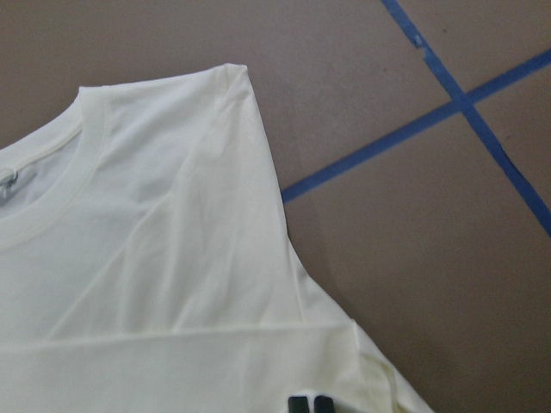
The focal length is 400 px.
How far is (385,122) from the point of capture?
295mm

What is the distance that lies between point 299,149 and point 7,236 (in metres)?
0.25

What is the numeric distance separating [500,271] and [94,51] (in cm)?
37.4

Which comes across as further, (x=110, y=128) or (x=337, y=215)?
(x=110, y=128)

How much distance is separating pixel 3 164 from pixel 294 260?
26.9 centimetres

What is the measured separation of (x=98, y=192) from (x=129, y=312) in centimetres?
10.1

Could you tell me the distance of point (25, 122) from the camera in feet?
1.16

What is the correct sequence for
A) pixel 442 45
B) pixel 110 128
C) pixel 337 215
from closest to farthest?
pixel 337 215, pixel 442 45, pixel 110 128

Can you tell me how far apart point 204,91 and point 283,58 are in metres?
0.07

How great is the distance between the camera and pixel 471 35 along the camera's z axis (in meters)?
0.30

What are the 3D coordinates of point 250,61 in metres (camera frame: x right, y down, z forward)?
(-0.021, -0.119, 0.329)

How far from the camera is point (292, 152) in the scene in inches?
11.86

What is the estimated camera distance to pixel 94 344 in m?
0.28

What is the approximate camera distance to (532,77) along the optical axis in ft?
0.94

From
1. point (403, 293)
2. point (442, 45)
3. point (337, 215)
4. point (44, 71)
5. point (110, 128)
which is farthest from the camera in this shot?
point (44, 71)

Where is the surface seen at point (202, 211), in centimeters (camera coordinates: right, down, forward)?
(-5.5, 0.4, 29.4)

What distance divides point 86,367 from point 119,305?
0.159 feet

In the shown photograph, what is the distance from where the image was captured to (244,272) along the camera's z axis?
0.905 feet

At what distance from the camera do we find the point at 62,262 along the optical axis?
12.05 inches

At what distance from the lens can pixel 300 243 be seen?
0.921 ft

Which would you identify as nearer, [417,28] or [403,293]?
[403,293]

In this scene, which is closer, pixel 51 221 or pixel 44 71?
pixel 51 221

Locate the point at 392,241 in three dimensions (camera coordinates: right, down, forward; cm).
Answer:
(7.9, 2.5, 27.1)
